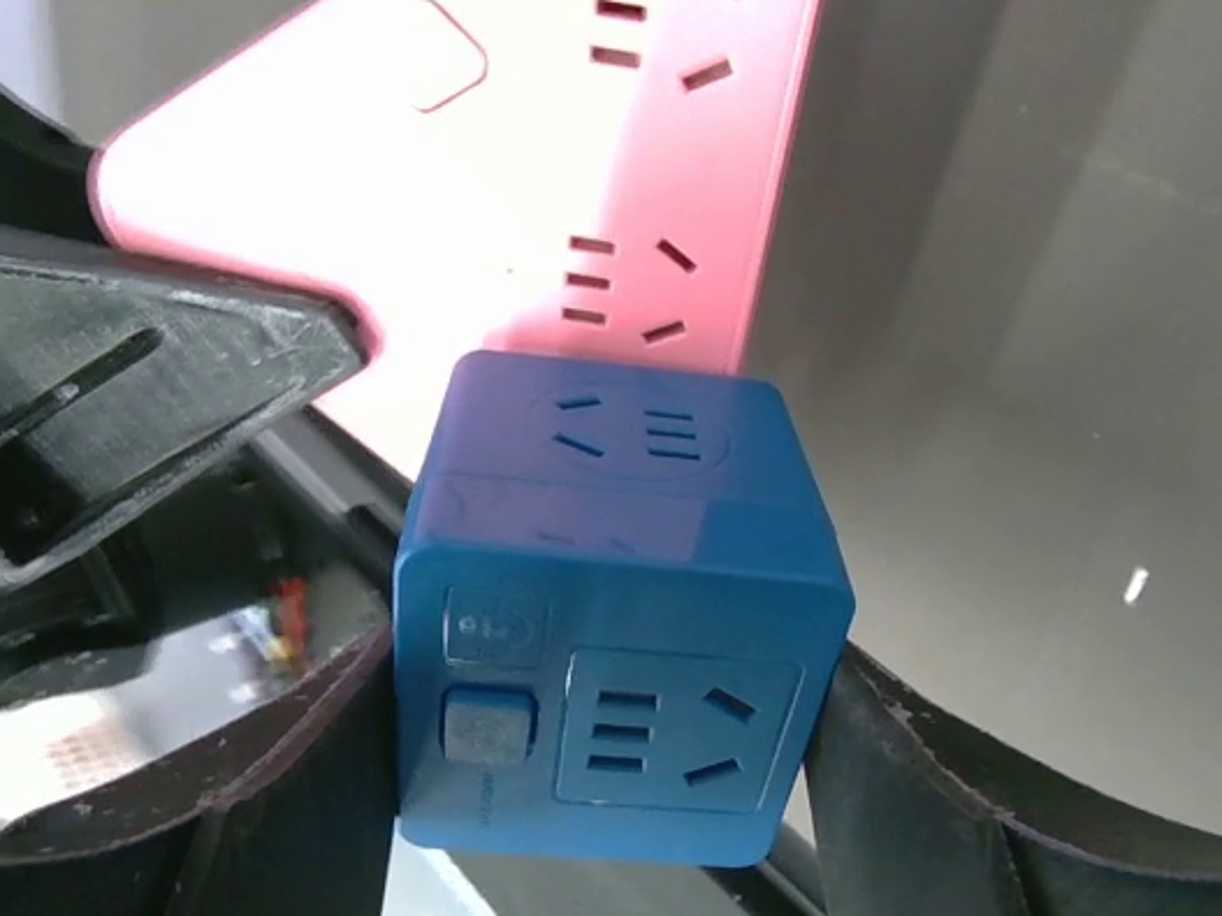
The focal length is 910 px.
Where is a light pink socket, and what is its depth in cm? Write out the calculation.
Position in the image: (520, 154)
Endpoints: (100, 215), (770, 215)
Size in the image = 770 - 100 = 670 px
Physical size: about 11.6 cm
Distance = focal length * physical size / size in the image = 910 * 11.6 / 670 = 15.8 cm
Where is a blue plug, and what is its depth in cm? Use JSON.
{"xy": [622, 592], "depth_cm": 11.2}
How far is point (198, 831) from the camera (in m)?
0.070
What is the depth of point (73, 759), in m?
0.606
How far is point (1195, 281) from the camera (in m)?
0.156
